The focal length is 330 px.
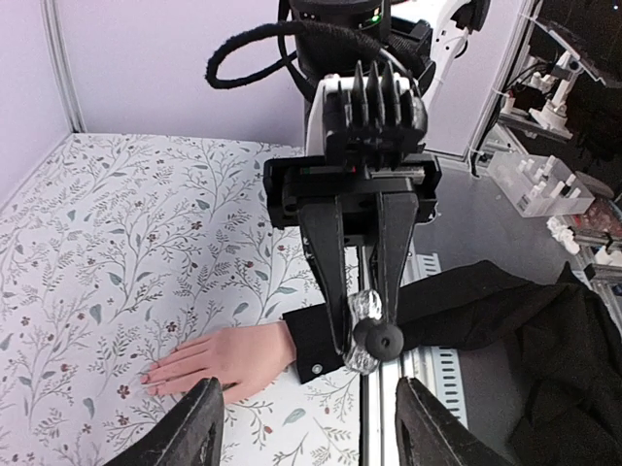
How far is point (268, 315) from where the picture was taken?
0.415 meters

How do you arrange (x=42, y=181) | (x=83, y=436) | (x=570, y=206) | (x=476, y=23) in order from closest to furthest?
(x=83, y=436)
(x=476, y=23)
(x=42, y=181)
(x=570, y=206)

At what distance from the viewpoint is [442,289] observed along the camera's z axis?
1.299 feet

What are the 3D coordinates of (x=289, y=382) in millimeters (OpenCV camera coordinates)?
(-22, 179, 355)

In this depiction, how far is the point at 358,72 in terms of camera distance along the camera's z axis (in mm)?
99

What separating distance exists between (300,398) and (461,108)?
0.660 metres

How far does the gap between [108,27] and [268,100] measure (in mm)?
411

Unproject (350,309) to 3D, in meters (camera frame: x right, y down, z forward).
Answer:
(0.020, 0.039, 0.157)

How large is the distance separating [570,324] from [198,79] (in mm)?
795

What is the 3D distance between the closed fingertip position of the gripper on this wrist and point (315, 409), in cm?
28.6

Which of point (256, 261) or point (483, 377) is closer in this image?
point (483, 377)

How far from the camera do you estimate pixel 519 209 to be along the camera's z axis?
0.628 meters

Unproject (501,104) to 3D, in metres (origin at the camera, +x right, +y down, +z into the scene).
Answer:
(0.428, -0.274, 0.611)

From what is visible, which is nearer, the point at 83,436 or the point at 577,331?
the point at 83,436

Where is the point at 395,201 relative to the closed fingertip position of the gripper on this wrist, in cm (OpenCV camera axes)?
(4.4, -6.5, 7.1)

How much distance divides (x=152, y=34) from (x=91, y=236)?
1.425 ft

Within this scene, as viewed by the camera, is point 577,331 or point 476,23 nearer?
point 577,331

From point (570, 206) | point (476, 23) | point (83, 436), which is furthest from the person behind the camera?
point (570, 206)

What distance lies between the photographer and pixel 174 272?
0.442m

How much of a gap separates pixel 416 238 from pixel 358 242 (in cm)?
37.0

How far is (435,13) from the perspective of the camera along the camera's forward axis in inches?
10.41

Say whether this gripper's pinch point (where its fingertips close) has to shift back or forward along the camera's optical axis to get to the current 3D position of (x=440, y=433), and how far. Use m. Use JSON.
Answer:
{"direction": "back", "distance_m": 0.031}

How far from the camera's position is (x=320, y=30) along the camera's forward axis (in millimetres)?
121

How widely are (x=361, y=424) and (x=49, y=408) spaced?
37.9 centimetres

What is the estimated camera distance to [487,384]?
36.2 cm

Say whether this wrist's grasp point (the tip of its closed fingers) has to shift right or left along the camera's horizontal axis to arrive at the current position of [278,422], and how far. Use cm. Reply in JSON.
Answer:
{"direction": "left", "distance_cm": 3.3}

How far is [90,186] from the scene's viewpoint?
544mm
